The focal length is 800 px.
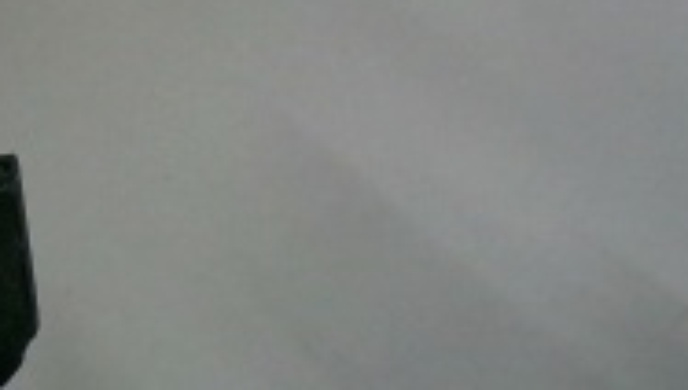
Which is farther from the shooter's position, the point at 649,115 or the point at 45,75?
the point at 45,75

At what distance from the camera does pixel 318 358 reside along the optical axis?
0.441 ft

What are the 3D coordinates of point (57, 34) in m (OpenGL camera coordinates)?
(-0.063, 0.036, -0.174)

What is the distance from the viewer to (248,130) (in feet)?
0.510

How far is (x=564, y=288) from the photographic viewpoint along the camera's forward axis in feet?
0.435

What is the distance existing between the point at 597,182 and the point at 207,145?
0.073 m

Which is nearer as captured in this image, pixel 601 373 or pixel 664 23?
pixel 601 373

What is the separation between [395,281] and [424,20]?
5.5 cm

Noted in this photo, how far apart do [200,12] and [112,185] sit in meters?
0.043

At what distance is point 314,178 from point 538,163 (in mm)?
41

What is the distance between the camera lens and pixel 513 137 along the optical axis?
146 mm

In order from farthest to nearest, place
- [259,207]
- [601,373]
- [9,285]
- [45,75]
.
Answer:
[45,75] > [259,207] > [601,373] > [9,285]

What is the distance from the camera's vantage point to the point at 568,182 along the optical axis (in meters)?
0.140

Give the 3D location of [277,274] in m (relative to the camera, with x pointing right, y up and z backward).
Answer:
(-0.012, -0.014, -0.142)

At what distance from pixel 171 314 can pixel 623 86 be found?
0.300 ft

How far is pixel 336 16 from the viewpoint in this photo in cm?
16.4

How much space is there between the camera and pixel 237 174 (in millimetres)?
152

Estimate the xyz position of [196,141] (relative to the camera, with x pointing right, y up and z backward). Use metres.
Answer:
(-0.029, 0.011, -0.156)

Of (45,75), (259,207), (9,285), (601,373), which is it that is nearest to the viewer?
(9,285)

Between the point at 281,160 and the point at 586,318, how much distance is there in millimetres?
61

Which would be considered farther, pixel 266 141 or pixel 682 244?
pixel 266 141

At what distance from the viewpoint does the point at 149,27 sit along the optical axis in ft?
0.561

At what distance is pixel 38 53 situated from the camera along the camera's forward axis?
173 mm
